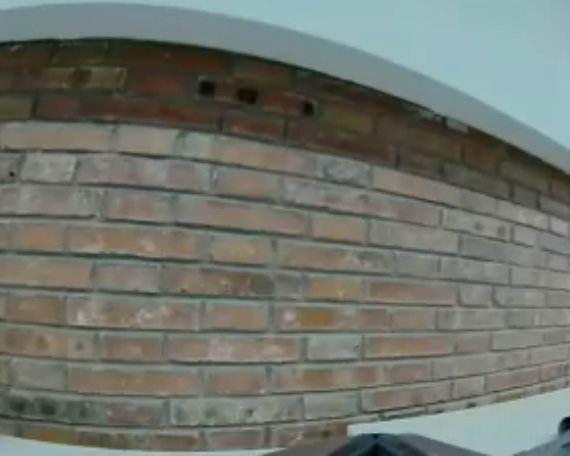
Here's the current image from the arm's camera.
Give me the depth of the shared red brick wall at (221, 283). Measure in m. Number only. 0.544
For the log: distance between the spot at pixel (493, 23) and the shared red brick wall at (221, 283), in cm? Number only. 83.6
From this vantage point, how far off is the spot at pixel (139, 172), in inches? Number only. 21.7
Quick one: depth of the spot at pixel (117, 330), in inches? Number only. 19.9
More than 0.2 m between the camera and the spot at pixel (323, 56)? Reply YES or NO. YES
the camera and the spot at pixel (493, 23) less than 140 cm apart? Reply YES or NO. YES
